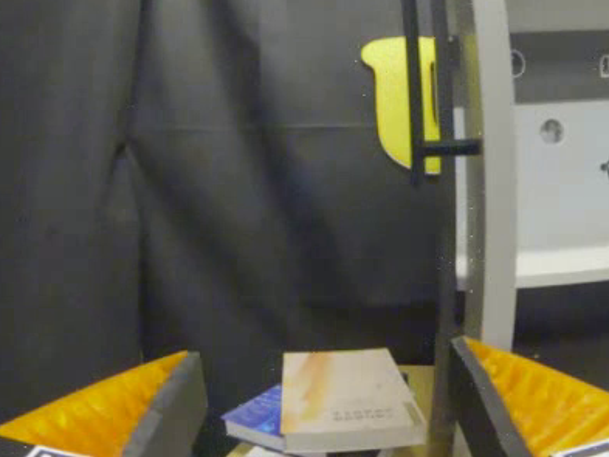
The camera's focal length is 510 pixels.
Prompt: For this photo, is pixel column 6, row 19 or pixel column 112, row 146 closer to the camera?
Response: pixel column 6, row 19

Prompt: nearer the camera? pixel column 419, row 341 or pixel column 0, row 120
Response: pixel column 0, row 120

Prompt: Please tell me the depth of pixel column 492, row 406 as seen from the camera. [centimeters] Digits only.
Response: 11.7

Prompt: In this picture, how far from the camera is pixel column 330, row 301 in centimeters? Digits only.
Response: 108.9

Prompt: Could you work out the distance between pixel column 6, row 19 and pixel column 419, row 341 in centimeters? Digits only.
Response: 112.7

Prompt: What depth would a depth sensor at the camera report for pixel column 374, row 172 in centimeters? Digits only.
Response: 101.9

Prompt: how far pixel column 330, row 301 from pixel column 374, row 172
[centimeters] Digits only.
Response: 33.4

